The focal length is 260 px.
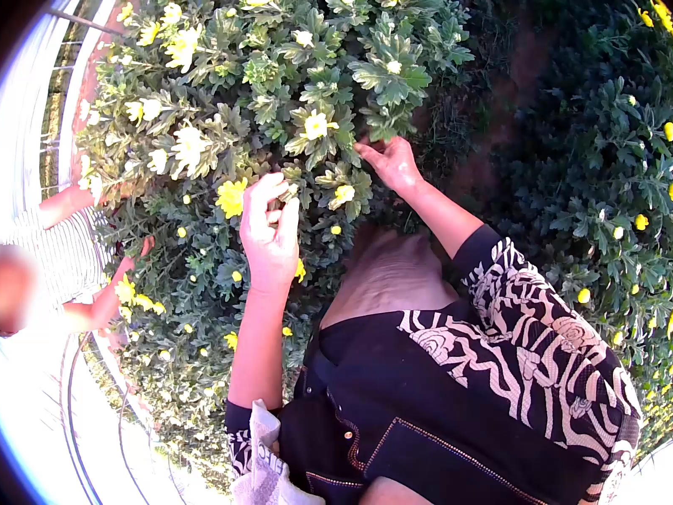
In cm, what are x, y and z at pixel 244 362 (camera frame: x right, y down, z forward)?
(-12.1, 14.0, 29.9)

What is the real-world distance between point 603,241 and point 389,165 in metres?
0.37

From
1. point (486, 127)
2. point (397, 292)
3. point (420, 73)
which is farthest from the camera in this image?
point (486, 127)

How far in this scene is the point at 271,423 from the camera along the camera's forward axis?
261 millimetres

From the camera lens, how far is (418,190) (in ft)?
1.25

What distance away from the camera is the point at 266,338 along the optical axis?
309 mm

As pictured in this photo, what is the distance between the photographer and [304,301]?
0.69 m

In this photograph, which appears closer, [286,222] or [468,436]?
[468,436]

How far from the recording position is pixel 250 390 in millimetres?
288

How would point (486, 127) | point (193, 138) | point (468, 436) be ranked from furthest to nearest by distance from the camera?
point (486, 127) > point (193, 138) > point (468, 436)

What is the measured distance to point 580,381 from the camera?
3.97 inches

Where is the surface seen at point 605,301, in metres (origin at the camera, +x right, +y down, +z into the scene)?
(0.480, 0.085, 0.267)

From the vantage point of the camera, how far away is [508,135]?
0.78m

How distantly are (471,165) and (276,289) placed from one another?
99.0 cm

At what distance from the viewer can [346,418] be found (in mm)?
233

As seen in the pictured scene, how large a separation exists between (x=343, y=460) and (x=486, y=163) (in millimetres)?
1084

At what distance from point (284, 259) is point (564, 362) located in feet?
1.00

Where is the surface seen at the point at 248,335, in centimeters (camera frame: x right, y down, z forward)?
(-11.3, 10.4, 30.5)

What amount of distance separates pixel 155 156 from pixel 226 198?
0.510 feet

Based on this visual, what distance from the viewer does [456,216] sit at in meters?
0.35

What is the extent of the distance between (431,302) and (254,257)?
0.26 metres

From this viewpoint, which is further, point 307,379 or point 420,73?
point 307,379
